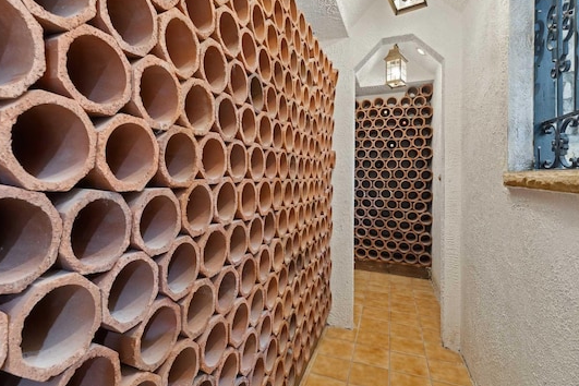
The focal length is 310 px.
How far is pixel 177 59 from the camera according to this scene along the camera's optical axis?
73 cm

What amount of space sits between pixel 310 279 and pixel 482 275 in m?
0.92

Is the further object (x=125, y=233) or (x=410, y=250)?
(x=410, y=250)

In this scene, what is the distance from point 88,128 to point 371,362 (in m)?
2.12

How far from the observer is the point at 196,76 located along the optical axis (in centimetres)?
77

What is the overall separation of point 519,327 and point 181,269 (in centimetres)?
126

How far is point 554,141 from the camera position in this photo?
1.22 meters

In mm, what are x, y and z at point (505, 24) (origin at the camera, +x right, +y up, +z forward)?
(936, 739, 1402)

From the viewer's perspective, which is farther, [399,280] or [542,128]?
[399,280]

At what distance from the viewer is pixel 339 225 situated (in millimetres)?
2402

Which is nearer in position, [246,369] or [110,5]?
[110,5]

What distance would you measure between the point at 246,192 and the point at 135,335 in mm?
601

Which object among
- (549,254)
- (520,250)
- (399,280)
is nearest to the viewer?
(549,254)

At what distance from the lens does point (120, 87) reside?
529 mm

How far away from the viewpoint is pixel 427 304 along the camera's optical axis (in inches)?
117

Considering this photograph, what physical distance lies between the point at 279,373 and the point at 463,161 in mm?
1760

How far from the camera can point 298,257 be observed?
5.48 feet

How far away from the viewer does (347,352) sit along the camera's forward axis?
212cm

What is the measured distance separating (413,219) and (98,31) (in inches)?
150

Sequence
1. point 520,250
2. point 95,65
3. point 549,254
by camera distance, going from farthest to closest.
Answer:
point 520,250, point 549,254, point 95,65

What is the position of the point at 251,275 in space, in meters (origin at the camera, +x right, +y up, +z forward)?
(-0.14, -0.30, 1.12)

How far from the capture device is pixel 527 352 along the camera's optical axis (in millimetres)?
1178

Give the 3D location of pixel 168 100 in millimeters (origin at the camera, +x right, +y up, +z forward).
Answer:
(-274, 208, 669)
